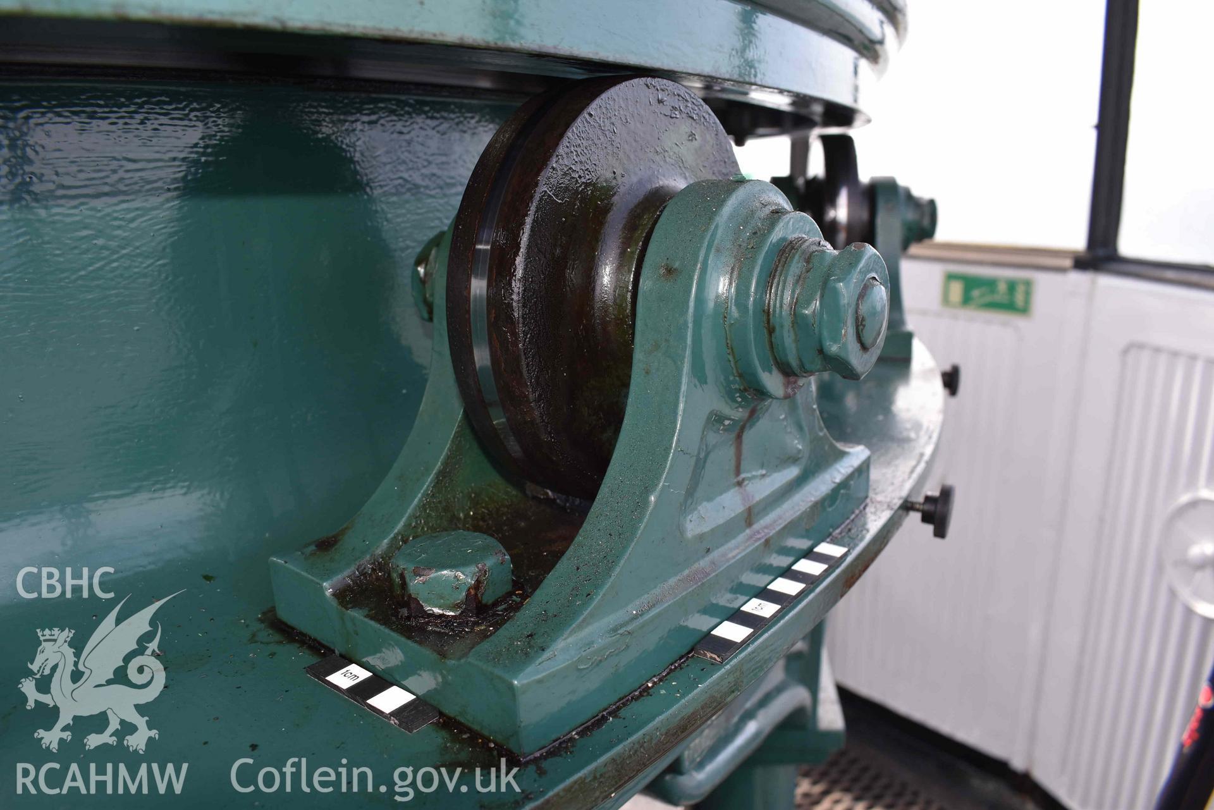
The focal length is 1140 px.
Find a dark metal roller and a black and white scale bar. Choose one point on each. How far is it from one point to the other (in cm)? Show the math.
Dark metal roller: at (567, 267), depth ≈ 45.5 cm
Black and white scale bar: at (769, 602), depth ≈ 47.0 cm
Gap in the image plane ≈ 16.0 cm
Depth gap = 47.0 - 45.5 = 1.5 cm
Straight-line distance = √(gap in the image plane² + depth gap²) = √(16.0² + 1.5²) = 16.1 cm
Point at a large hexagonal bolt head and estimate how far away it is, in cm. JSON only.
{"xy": [828, 308], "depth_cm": 41.7}
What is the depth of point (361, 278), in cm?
54.5
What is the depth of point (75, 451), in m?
0.47
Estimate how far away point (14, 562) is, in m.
0.46
